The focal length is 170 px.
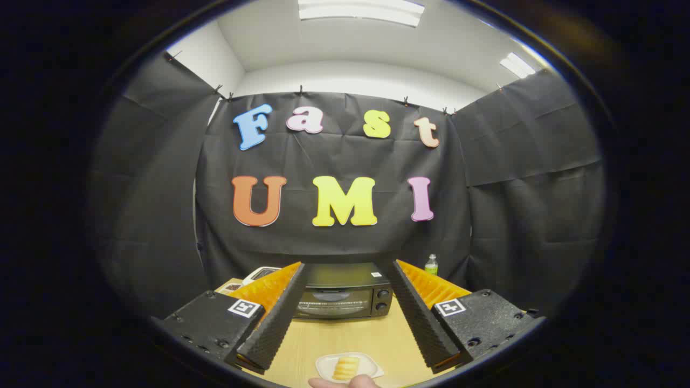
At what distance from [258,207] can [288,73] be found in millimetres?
1572

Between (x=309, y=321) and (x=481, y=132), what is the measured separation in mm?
1706

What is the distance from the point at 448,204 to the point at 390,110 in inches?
35.38

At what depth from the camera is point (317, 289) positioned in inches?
16.90

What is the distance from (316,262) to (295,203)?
14.48 inches

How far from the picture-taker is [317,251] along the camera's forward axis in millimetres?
841

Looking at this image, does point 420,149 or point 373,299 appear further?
point 420,149

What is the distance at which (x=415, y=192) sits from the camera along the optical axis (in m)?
1.012

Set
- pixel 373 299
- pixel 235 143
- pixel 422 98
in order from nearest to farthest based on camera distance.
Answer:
pixel 373 299 < pixel 235 143 < pixel 422 98

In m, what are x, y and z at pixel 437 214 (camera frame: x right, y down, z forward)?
(0.571, 0.131, 1.027)

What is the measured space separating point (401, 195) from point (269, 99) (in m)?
1.179

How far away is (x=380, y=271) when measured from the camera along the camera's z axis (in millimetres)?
578

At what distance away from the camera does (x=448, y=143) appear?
1.167 meters

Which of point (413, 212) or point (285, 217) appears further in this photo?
point (413, 212)

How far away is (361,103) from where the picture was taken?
1.089 metres

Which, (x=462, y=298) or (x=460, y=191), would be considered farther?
(x=460, y=191)

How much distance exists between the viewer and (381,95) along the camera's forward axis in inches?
48.81

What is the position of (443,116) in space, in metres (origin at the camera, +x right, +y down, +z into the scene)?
(0.852, -0.844, 1.245)

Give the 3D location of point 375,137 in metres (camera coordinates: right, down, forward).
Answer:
(0.166, -0.446, 1.065)

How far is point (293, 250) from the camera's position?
81.3cm

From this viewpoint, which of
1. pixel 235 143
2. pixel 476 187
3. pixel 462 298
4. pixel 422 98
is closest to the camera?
pixel 462 298

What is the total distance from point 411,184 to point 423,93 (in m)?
1.260

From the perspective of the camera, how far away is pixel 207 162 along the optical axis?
2.449 feet
